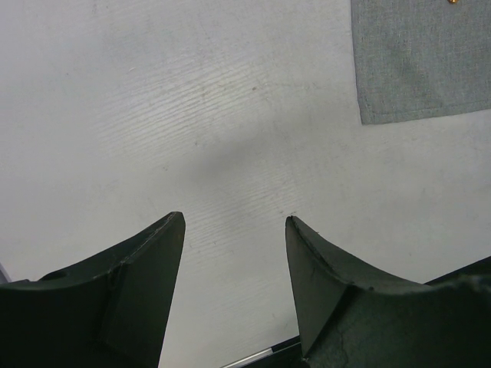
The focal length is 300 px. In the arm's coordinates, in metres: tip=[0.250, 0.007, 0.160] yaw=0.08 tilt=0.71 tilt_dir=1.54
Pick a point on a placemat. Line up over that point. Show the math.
Placemat: pixel (422, 61)
Where the gripper would land: (226, 177)
Gap right in the image: about 0.189 m
Gap up in the image: about 0.112 m
Image right, in the arm's axes = (cos(yaw), sin(yaw)) = (cos(0.08), sin(0.08)) = (0.997, 0.080)
Image up, in the arm's axes = (-sin(yaw), cos(yaw)) = (-0.080, 0.997)
Move = gap right * image right + gap up * image up = 0.189 * (0.997, 0.080) + 0.112 * (-0.080, 0.997) = (0.179, 0.127) m
New position = tip + move = (0.250, 0.007) + (0.179, 0.127) = (0.429, 0.134) m
Length of the move = sqrt(0.179^2 + 0.127^2) = 0.219 m
Lined up already (within 0.02 m)? 0.219 >= 0.02, so no
